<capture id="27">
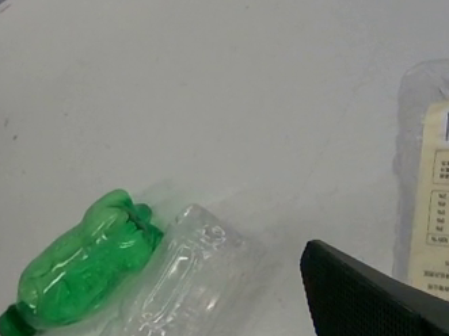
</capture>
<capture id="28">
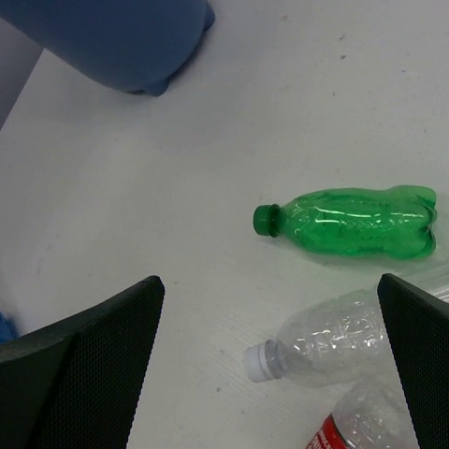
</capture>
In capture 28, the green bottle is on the right.
